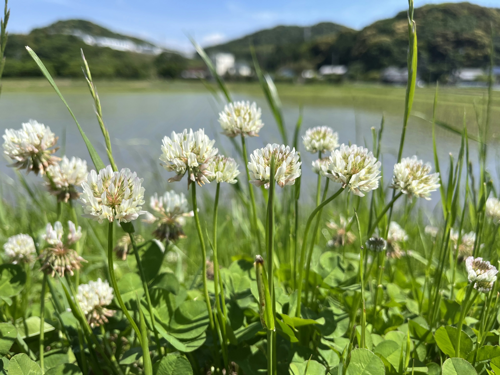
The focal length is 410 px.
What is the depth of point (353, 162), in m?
0.144
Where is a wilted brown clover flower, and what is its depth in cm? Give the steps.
Pixel: (60, 250)
Edge pixels: (59, 275), (68, 220)
Span in pixels = √((68 - 59)² + (275 - 220)²) = 56 px
True span ≈ 2.3 cm
Distance = focal length · true span / span in pixels = 410 · 2.3 / 56 = 16.8 cm
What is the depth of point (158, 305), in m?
0.185
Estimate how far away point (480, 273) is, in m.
0.157
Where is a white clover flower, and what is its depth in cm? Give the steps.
Pixel: (113, 195)
Edge pixels: (81, 195), (143, 196)
Span in pixels = √((143 - 81)² + (196 - 195)²) = 62 px
True span ≈ 2.0 cm
Distance = focal length · true span / span in pixels = 410 · 2.0 / 62 = 13.2 cm
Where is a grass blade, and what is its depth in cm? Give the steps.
Pixel: (53, 83)
Edge pixels: (28, 46), (102, 168)
Span in pixels = √((102 - 28)² + (168 - 46)²) = 143 px
True span ≈ 5.1 cm
Distance = focal length · true span / span in pixels = 410 · 5.1 / 143 = 14.6 cm
